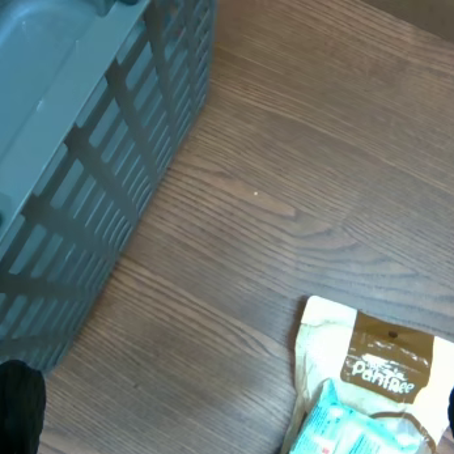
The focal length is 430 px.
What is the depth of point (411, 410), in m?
0.35
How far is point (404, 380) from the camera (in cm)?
35.2
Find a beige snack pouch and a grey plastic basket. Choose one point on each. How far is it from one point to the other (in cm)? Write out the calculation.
Beige snack pouch: at (387, 366), depth ≈ 35.5 cm
Grey plastic basket: at (12, 109), depth ≈ 42.6 cm
Offset across the image ≈ 42.7 cm
Depth offset = 42.6 − 35.5 = 7.1 cm
Total distance = √(offset across the image² + depth offset²) = √(42.7² + 7.1²) = 43.3 cm
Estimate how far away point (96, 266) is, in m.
0.34
